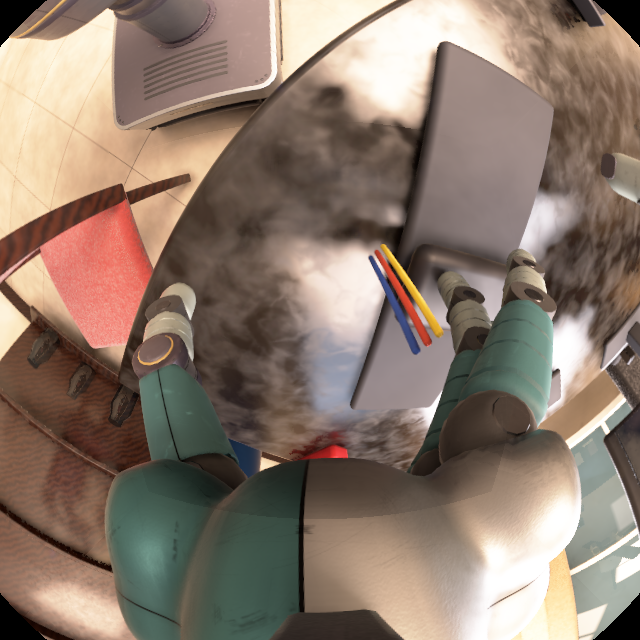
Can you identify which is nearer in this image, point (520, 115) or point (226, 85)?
point (520, 115)

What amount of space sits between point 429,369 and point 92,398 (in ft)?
6.07

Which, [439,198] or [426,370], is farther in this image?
[426,370]

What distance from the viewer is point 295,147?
0.589ft

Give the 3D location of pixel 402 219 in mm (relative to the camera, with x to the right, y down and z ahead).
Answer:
(79, -96, 221)

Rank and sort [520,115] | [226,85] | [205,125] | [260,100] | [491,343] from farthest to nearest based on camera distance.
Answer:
[205,125] → [260,100] → [226,85] → [520,115] → [491,343]

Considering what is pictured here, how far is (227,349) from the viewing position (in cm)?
31.4

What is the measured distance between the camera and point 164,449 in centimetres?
7.5

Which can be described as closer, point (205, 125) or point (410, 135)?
point (410, 135)

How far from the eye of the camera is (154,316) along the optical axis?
15.1 centimetres

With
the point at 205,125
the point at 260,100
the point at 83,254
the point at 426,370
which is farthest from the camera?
the point at 205,125

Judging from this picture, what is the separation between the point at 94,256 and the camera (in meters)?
0.49

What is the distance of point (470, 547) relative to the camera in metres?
0.03

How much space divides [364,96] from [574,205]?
0.31m

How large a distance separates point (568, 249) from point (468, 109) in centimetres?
26.2

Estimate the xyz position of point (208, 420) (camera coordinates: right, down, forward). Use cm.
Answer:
(-4.8, 4.3, 9.5)

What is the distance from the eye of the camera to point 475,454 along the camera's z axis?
0.04 meters

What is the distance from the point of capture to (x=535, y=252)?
0.24m

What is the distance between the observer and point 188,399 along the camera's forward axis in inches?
3.87

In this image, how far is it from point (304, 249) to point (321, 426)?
1.087 ft

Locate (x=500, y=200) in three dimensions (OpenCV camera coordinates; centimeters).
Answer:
(17.9, -11.8, 18.7)

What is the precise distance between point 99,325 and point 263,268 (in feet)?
2.61

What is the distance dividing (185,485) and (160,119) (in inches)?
36.27
